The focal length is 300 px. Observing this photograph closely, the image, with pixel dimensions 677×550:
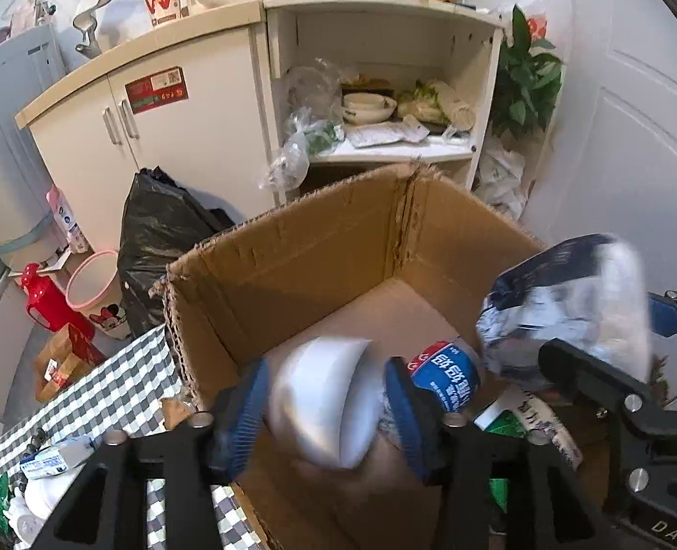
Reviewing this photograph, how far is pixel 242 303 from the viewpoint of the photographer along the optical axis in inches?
8.59

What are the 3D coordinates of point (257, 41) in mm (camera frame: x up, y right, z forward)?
(432, -141, 407)

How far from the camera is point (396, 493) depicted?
190 millimetres

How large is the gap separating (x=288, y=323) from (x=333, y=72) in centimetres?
59.9

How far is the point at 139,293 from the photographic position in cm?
61.0

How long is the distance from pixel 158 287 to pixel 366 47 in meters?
0.92

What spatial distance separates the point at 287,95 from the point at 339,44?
0.35m

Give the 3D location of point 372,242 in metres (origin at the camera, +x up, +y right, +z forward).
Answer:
(0.030, 0.031, 0.270)

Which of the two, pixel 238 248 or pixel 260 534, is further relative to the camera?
pixel 238 248

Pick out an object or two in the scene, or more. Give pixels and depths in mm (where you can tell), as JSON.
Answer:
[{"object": "blue label", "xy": [448, 382], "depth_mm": 202}, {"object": "checkered tablecloth", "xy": [110, 401], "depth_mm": 194}, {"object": "white tape ring", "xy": [322, 406]}, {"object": "open cardboard box", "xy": [299, 266], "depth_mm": 232}]

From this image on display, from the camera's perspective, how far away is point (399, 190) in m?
0.24

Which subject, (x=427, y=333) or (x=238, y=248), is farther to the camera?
(x=427, y=333)

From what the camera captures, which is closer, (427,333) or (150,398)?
(150,398)

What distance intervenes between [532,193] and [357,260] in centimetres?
92.1

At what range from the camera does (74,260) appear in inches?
28.10

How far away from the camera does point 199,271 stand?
0.575 feet

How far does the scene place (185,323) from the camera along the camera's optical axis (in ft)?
0.49

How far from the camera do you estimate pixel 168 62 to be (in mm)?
396
